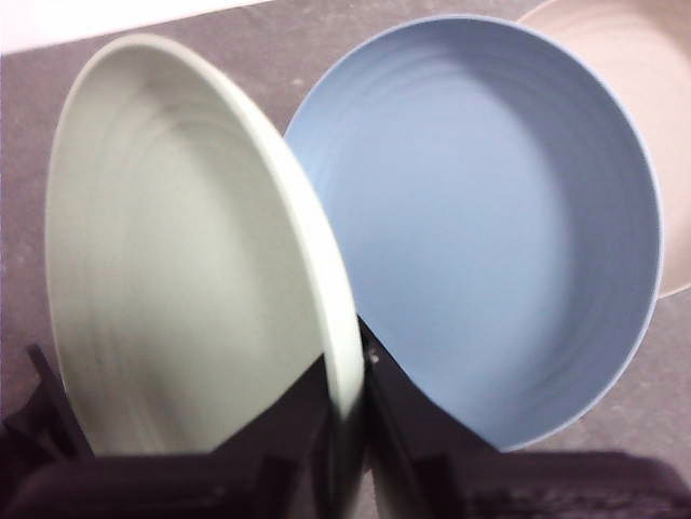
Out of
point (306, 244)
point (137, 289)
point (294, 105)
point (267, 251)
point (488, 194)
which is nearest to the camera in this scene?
point (306, 244)

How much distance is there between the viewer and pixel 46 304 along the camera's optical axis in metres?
0.296

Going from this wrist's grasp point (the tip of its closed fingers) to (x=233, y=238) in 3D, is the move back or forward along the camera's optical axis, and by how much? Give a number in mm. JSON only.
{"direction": "forward", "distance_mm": 31}

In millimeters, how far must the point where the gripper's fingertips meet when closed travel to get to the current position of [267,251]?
44

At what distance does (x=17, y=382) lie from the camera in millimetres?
268

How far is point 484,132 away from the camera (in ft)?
0.737

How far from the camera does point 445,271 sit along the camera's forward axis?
24.3 cm

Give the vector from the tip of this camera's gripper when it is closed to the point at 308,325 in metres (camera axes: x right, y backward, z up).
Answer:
(-0.013, -0.006, 0.008)

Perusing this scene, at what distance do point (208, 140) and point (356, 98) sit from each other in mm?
122

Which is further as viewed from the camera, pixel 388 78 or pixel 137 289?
pixel 388 78

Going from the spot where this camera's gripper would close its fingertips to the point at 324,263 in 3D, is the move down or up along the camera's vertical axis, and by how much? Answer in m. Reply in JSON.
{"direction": "up", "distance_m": 0.026}

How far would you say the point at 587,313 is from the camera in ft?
0.647

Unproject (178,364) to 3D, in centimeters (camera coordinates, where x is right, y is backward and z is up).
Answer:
(-6.9, -19.4, -4.1)

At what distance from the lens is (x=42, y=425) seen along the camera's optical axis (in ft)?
0.779

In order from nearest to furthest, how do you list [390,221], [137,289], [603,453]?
[603,453] → [137,289] → [390,221]

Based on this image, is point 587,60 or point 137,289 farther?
point 587,60

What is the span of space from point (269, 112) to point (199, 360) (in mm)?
305

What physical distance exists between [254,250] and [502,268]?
4.79 inches

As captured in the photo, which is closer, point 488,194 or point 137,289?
point 137,289

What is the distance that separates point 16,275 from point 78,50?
243mm

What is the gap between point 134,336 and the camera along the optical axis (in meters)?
0.206

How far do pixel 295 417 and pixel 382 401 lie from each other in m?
0.016

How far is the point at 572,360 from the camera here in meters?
0.201

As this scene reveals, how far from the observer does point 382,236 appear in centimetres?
26.2

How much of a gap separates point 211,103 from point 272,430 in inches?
3.93

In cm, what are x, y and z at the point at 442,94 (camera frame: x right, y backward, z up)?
(4.2, -23.4, 7.9)

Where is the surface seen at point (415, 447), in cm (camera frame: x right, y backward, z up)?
(0.9, -7.1, -2.7)
